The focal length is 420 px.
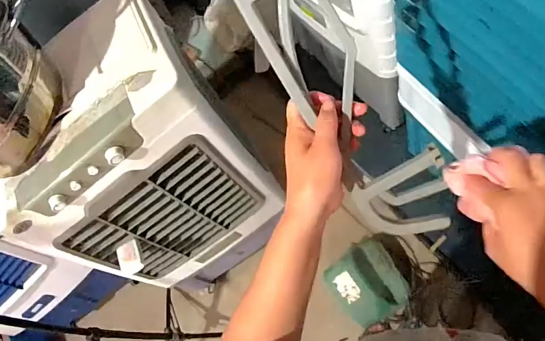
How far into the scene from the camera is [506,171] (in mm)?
328

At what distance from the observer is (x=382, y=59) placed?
3.200 ft

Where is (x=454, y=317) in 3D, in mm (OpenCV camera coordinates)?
(590, 512, 1269)

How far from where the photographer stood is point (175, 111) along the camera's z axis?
700mm

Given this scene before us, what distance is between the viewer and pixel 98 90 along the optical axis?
68.3 centimetres

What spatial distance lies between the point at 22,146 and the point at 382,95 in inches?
40.03

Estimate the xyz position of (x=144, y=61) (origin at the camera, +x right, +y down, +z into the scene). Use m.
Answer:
(-0.221, -0.176, 0.674)

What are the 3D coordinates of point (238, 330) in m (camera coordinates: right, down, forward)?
(-0.038, 0.158, 0.397)

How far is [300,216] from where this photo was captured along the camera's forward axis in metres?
0.37

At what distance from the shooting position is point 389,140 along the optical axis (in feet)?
4.62

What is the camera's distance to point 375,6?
807 millimetres

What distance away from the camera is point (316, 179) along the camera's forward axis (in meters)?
0.37

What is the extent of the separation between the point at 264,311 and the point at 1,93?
0.60m

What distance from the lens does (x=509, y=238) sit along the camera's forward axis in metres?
0.30
